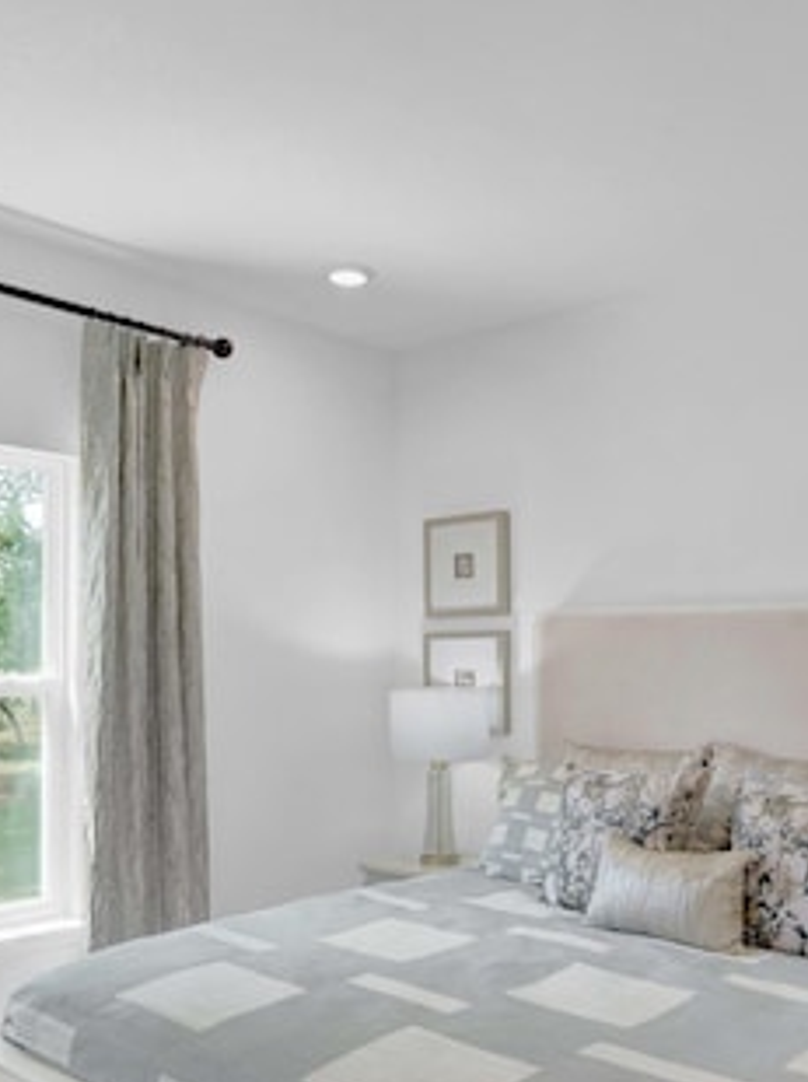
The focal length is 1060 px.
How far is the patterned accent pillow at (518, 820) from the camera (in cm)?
313.9
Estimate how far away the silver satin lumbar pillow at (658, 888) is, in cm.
246.7
